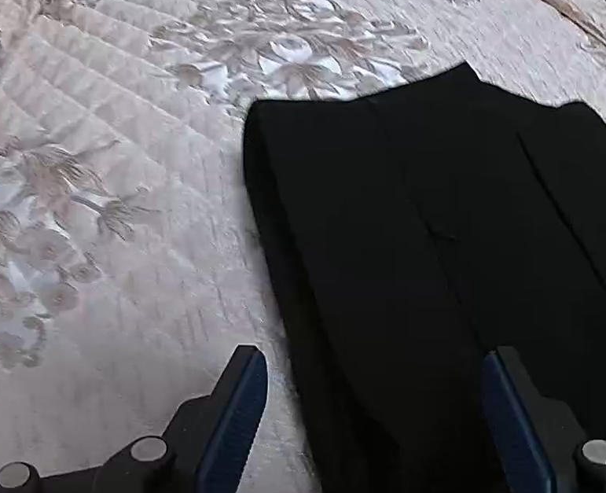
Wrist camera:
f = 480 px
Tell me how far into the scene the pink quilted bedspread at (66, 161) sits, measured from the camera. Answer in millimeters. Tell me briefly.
238 mm or so.
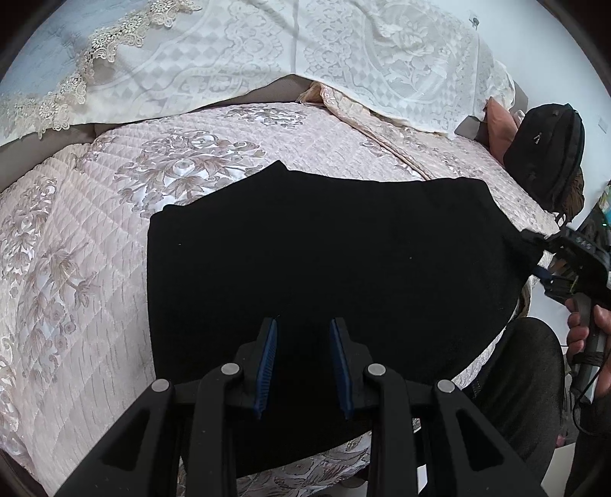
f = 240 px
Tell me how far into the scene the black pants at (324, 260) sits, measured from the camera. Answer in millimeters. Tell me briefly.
165 mm or so.
